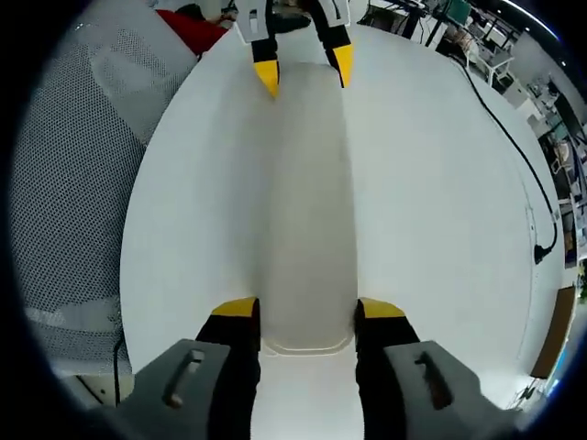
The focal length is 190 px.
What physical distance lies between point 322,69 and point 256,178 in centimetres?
12.0

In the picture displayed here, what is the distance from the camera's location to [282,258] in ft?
0.32

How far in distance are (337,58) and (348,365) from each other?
26.5 centimetres

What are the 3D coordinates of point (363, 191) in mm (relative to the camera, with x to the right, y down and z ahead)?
(48, -19, 147)

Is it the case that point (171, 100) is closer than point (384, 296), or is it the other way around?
point (384, 296)

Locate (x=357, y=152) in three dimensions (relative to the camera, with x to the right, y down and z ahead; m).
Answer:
(0.047, -0.054, 0.157)

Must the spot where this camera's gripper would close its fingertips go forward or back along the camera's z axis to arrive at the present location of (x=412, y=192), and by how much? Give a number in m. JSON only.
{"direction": "forward", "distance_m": 0.023}

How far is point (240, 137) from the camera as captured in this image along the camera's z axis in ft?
0.52

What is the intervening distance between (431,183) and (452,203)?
0.03 m

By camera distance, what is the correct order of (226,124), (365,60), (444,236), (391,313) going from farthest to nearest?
1. (365,60)
2. (226,124)
3. (444,236)
4. (391,313)

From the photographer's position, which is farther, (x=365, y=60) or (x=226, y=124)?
(x=365, y=60)

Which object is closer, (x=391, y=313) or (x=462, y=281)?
(x=391, y=313)

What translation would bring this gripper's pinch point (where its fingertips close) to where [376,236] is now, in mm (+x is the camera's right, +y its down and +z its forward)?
(44, -40, 10)

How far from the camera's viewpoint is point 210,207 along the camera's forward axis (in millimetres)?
138

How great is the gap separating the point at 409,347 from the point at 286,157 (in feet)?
0.38

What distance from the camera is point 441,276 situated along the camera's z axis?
5.16 inches

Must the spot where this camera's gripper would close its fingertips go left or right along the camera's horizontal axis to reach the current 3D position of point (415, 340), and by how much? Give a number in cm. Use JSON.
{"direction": "right", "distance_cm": 3.7}

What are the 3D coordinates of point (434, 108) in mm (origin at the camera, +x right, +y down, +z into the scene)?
(182, -147, 192)

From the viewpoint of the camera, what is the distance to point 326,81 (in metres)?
0.14

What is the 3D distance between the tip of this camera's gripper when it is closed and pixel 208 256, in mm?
84

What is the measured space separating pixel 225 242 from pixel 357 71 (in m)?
0.26

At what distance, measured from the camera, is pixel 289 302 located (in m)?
0.09

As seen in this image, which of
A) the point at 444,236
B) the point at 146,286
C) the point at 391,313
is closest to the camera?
the point at 391,313

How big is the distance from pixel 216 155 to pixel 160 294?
12.9cm

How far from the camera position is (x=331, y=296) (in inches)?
3.67

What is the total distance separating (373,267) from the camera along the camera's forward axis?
13.1cm

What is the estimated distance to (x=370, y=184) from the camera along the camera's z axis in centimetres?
14.9
